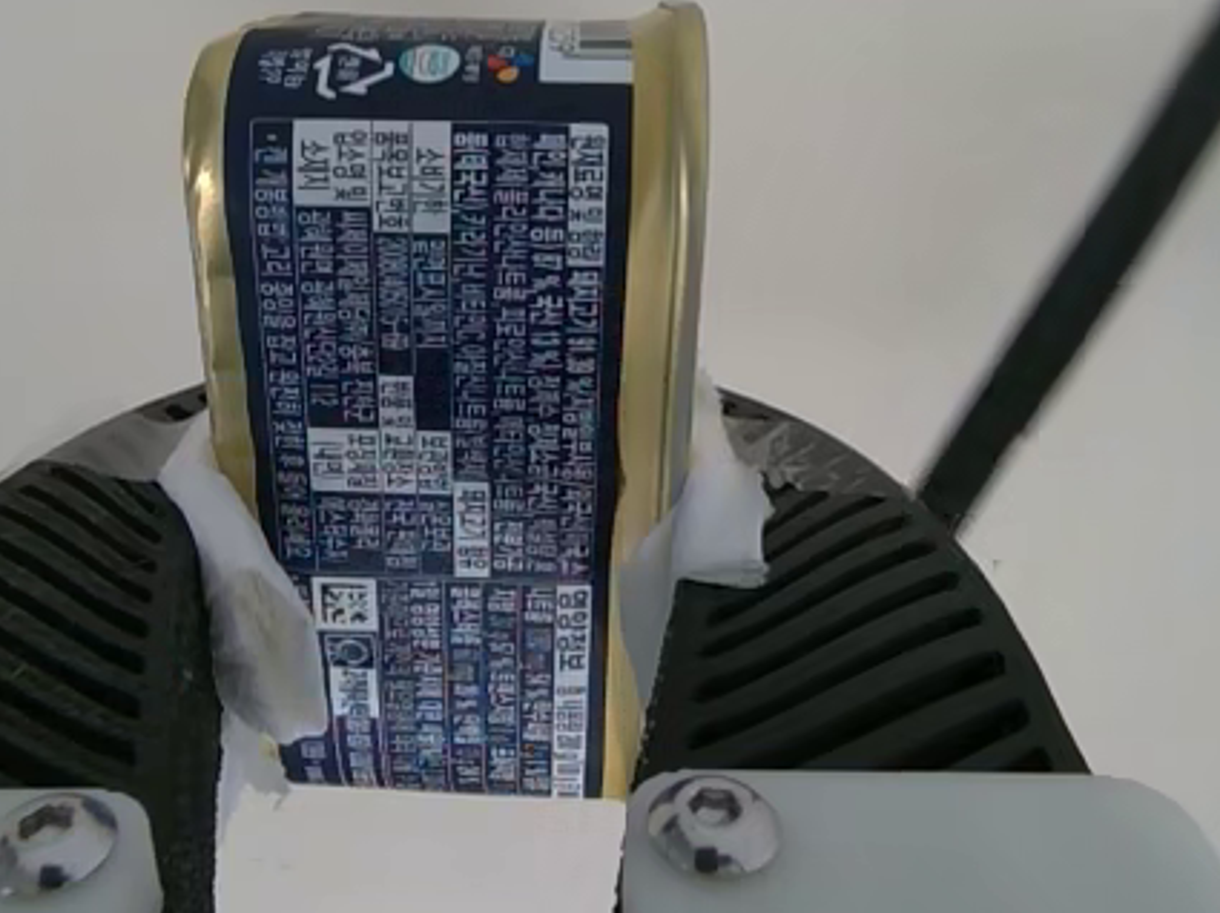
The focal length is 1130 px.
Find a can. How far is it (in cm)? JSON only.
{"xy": [449, 213], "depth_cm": 9.7}
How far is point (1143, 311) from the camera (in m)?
0.30
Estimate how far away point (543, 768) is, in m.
0.12
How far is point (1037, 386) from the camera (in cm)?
30.5
